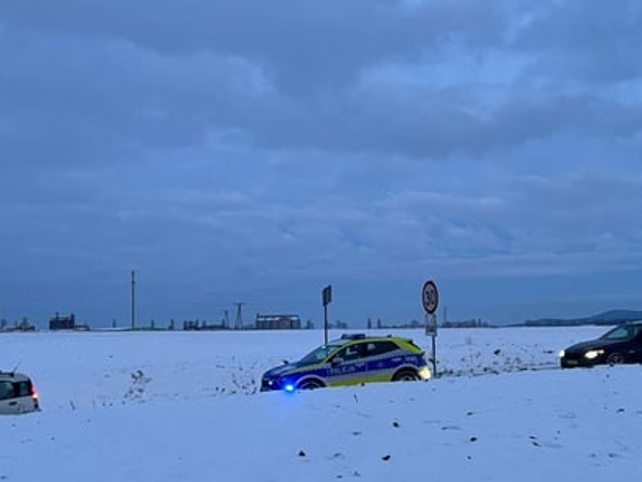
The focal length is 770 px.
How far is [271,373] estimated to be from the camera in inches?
757

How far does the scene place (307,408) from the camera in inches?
476

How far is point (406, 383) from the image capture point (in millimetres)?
15180

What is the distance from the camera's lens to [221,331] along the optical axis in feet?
235

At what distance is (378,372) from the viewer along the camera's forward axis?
19.1 m

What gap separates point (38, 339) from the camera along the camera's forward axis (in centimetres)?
5647

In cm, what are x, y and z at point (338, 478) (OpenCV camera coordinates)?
(18, 242, 775)

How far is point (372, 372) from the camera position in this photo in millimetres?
19017

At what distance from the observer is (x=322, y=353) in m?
19.4

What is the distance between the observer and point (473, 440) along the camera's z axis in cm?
927
